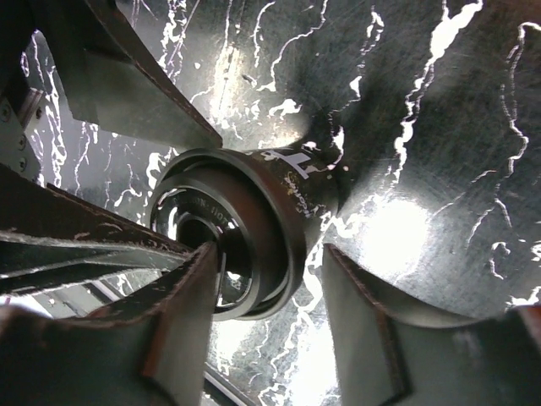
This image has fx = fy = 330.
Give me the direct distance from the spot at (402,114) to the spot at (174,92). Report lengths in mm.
about 126 mm
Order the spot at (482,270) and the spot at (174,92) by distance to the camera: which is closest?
the spot at (174,92)
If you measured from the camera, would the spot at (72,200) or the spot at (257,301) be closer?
the spot at (72,200)
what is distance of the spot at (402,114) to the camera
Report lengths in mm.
about 190 mm
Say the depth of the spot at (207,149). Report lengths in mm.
about 152 mm
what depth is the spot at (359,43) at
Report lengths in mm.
about 190 mm
